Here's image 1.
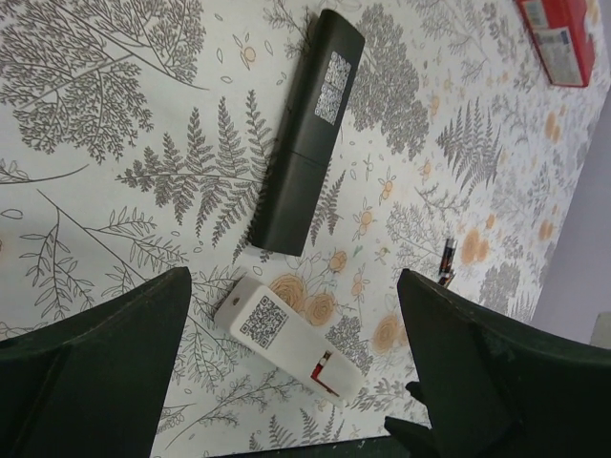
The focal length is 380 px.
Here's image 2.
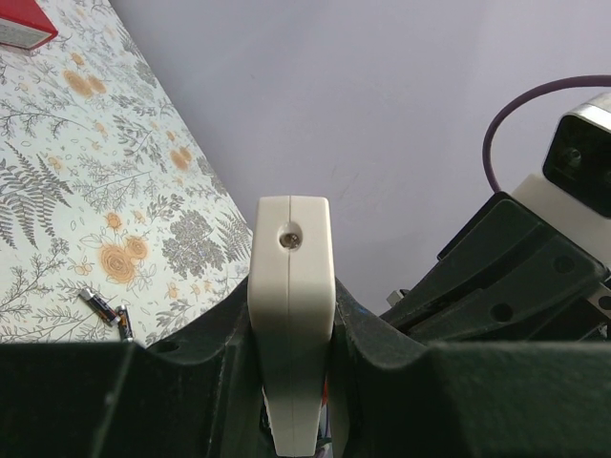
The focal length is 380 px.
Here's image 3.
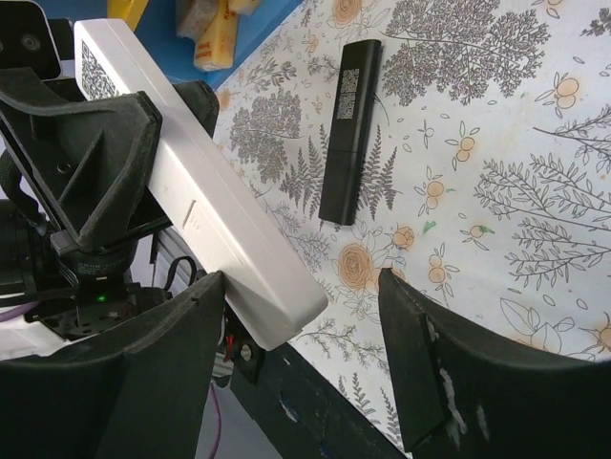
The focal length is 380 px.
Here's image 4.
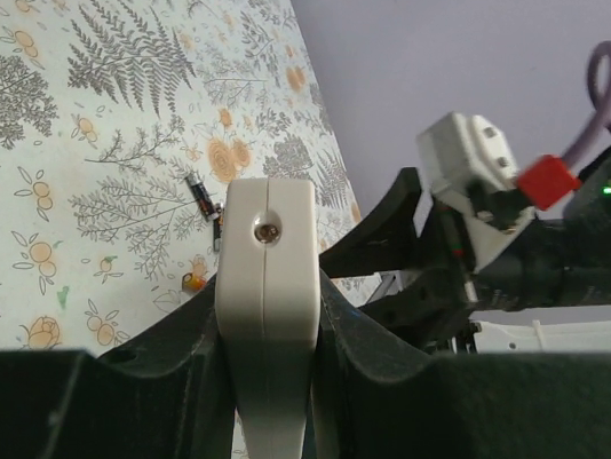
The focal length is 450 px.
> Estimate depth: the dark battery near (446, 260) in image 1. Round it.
41 centimeters
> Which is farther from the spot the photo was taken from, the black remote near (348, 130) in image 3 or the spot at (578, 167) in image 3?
The black remote near (348, 130) in image 3
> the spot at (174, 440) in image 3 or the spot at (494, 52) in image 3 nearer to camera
The spot at (174, 440) in image 3
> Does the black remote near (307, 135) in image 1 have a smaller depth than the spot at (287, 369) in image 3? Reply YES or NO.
YES
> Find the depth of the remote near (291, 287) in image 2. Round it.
8 centimeters
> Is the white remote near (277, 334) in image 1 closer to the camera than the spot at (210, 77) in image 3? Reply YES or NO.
YES
